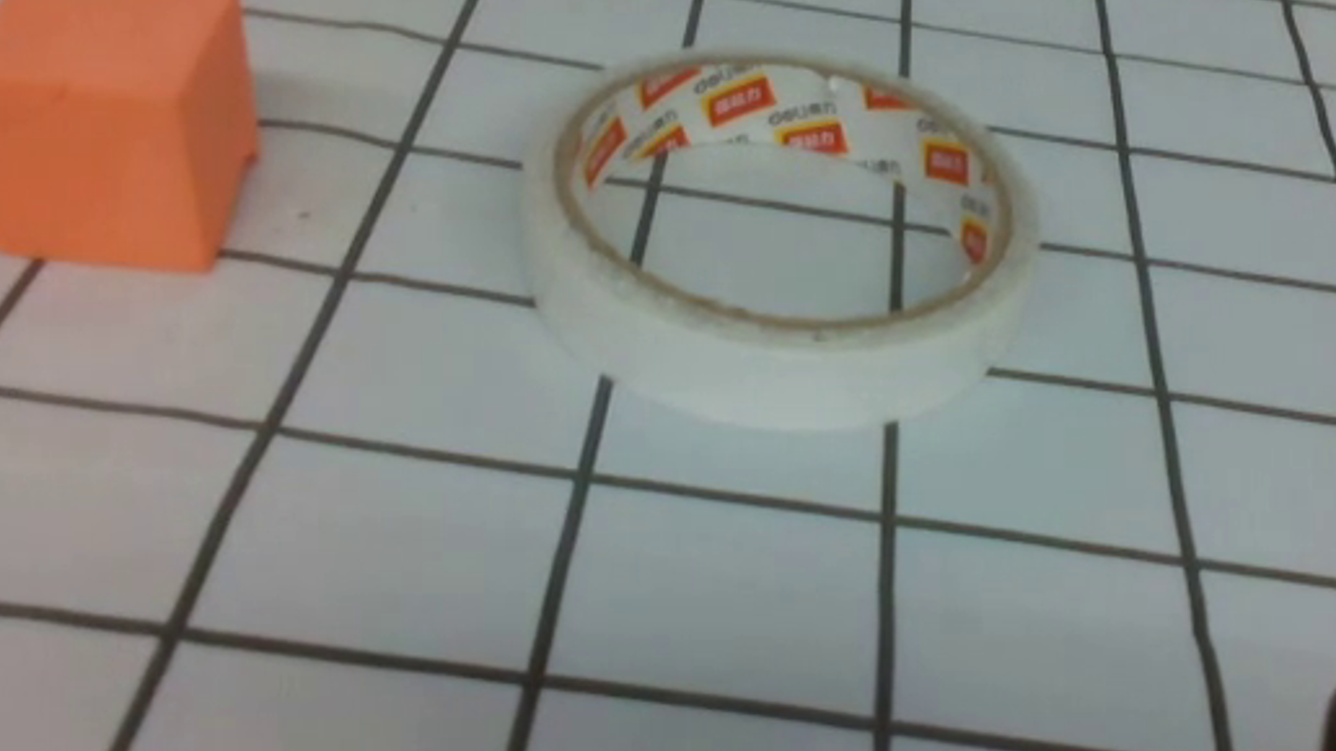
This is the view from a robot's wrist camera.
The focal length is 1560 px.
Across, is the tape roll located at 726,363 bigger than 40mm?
Yes.
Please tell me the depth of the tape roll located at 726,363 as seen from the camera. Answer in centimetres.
24.9
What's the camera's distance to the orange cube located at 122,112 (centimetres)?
24.4
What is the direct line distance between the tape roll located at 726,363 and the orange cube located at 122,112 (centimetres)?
10.1
